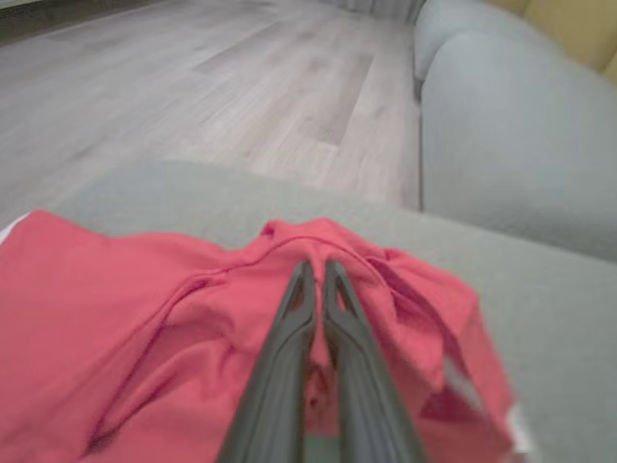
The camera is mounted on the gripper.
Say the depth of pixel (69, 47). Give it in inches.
54.9 in.
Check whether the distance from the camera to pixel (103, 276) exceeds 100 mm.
Yes.
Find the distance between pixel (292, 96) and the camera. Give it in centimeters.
134.8 cm.
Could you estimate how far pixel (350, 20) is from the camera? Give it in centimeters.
257.4 cm.
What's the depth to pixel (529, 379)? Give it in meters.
0.172 m.
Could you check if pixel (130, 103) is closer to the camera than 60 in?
Yes.
